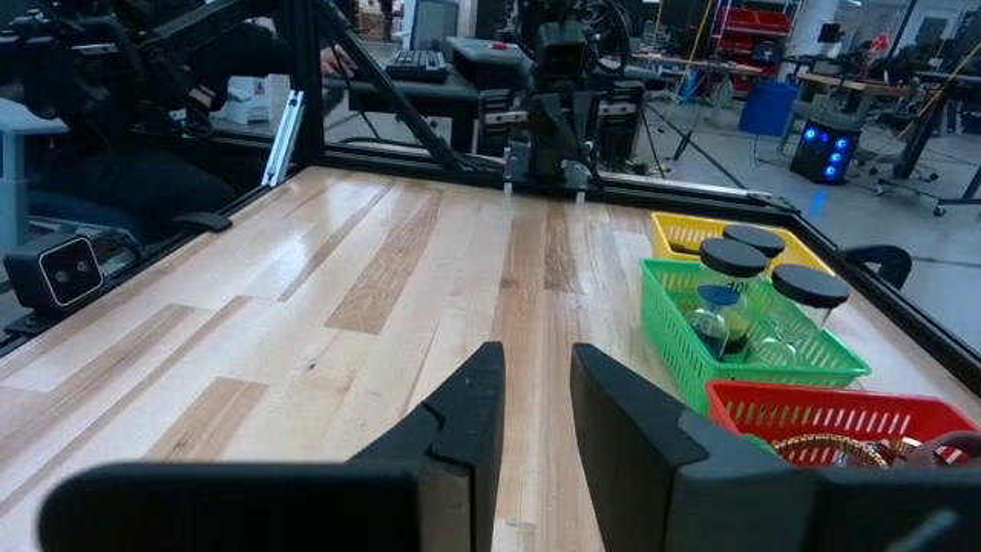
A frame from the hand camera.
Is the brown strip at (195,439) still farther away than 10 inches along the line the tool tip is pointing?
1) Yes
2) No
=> 2
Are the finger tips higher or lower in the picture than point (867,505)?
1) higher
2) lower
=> 1
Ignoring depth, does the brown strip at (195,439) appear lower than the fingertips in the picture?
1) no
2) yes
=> 2
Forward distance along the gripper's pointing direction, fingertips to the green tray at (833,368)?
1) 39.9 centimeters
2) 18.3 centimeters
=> 2
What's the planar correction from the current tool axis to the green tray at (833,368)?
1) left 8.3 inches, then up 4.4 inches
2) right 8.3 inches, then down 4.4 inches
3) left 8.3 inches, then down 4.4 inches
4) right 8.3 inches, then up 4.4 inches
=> 2
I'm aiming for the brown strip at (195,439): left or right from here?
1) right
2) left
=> 2
